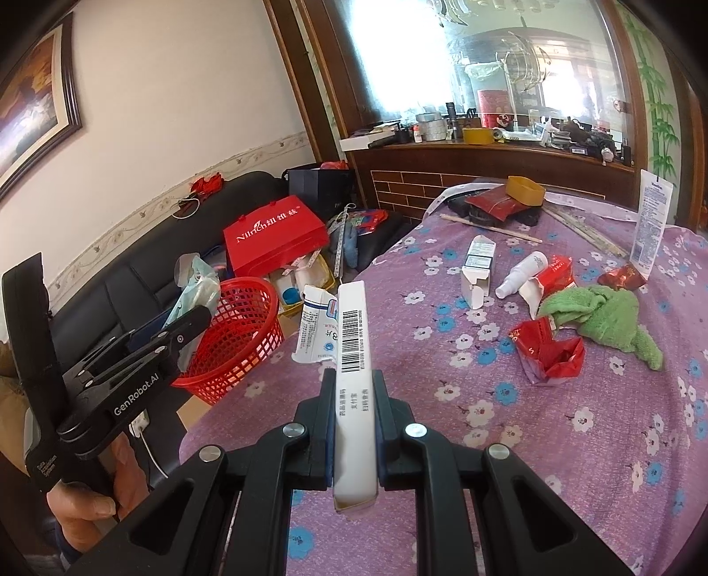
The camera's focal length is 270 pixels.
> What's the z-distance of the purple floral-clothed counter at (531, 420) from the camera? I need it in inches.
Looks like 6.7 inches.
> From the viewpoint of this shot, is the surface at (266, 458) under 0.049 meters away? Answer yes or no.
No.
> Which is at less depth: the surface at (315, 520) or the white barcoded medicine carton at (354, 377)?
That would be the white barcoded medicine carton at (354, 377).
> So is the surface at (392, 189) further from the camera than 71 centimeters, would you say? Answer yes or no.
Yes.
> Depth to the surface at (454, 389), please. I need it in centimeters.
Its depth is about 21.9 centimeters.
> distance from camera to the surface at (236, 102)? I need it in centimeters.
The surface at (236, 102) sits about 110.0 centimeters away.
